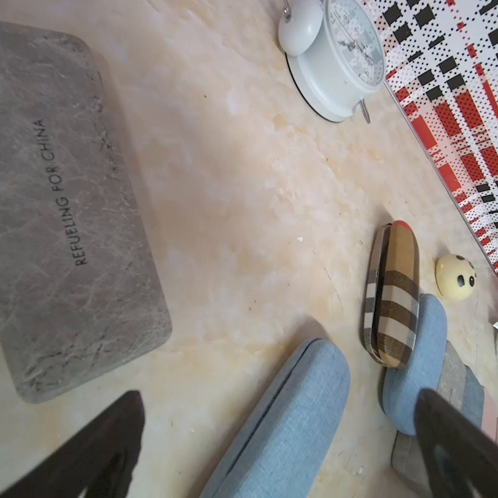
**Question:** gripper to the light blue case at 284,430 move?? left right up down fwd back
Answer in cm. Roughly is fine. Format: JSON Use signs: + is left and up and forward.
**Answer:** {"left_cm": -1, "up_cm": -10, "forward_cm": 5}

